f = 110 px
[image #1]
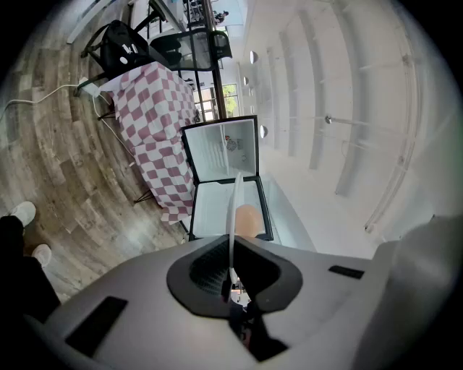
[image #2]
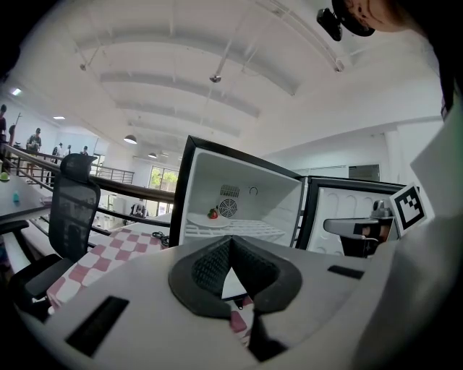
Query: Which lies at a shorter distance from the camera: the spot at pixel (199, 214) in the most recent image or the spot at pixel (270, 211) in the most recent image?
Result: I'd say the spot at pixel (199, 214) in the most recent image.
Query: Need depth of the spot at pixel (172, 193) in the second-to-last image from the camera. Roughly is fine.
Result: Roughly 726 millimetres from the viewpoint.
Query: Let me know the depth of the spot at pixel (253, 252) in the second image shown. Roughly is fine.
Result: I'd estimate 74 millimetres.
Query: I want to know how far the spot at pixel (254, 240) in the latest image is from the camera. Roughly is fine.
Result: Roughly 94 millimetres.
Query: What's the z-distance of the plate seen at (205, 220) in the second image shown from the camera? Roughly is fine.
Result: Depth: 343 millimetres.
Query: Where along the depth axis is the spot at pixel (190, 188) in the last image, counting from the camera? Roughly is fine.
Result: It's roughly 213 millimetres from the lens.
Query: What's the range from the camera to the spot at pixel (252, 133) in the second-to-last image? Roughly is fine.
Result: Around 626 millimetres.
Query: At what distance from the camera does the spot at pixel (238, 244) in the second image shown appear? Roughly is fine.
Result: Somewhere near 91 millimetres.
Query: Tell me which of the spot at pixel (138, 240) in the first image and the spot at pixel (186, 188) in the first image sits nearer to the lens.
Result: the spot at pixel (186, 188) in the first image
